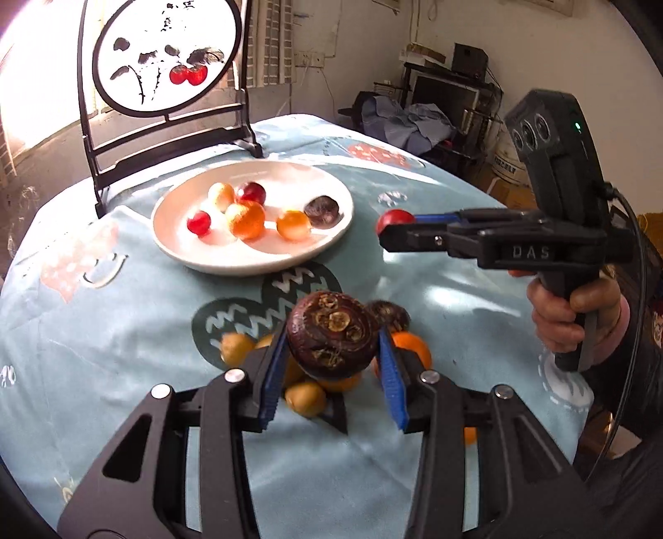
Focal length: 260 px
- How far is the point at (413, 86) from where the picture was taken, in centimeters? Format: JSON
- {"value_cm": 128.8}
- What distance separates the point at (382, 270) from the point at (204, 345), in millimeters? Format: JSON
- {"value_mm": 190}
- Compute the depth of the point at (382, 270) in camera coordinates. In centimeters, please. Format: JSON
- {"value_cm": 26.7}
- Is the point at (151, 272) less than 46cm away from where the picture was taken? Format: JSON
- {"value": true}
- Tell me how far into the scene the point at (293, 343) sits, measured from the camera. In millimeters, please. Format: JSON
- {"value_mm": 103}
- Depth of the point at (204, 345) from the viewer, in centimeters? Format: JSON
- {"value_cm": 18.6}
